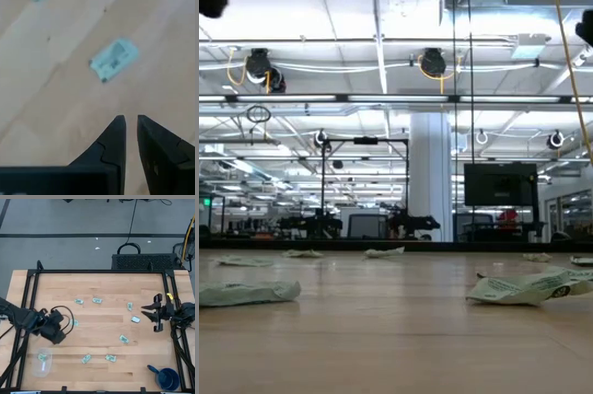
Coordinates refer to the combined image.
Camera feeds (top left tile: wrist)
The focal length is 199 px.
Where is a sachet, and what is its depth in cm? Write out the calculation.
Position in the image: (114, 59)
Edges: (96, 72), (133, 43)
Apparent size = √((133 - 96)² + (72 - 43)²) = 47 px
True size ≈ 6.0 cm
Distance from the camera = focal length · true size / apparent size = 199 · 6.0 / 47 = 25.4 cm
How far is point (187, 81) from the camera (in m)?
0.248
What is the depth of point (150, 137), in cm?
7.9
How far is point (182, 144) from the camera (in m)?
0.071
